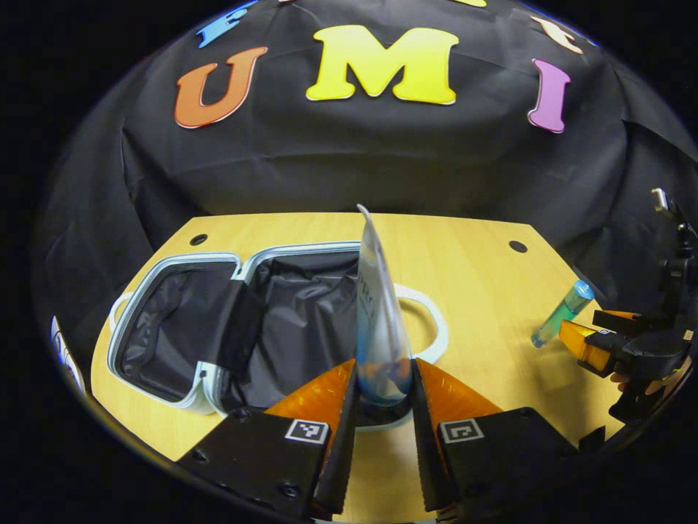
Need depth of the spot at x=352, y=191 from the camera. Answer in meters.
approx. 0.600 metres
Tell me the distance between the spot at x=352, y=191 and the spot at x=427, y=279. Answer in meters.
approx. 0.344 metres
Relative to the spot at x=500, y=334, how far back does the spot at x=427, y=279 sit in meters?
approx. 0.116 metres
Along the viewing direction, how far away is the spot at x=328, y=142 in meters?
approx. 0.509 metres
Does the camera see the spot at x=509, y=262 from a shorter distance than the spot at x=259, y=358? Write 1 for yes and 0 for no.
0
